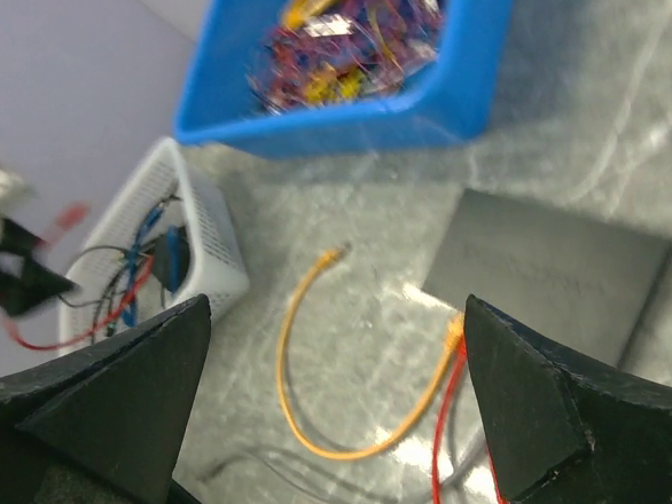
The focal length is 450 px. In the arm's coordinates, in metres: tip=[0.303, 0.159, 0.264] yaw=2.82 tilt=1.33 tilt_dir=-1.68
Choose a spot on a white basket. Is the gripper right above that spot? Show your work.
White basket: at (218, 276)
Where the gripper would land: (565, 373)
Offset right in the image: about -0.341 m
Offset up in the image: about 0.125 m
Image right, in the arm's axes = (cos(yaw), sin(yaw)) = (cos(2.82), sin(2.82)) = (-0.949, 0.316)
Image up, in the arm's axes = (-sin(yaw), cos(yaw)) = (-0.316, -0.949)
Move = offset right * image right + offset up * image up = -0.341 * (-0.949, 0.316) + 0.125 * (-0.316, -0.949) = (0.284, -0.226) m
New position = tip + move = (0.303, 0.159) + (0.284, -0.226) = (0.587, -0.067) m
Distance to move = sqrt(0.284^2 + (-0.226)^2) = 0.363 m
Lined up (within 0.02 m)? 0.363 >= 0.02, so no
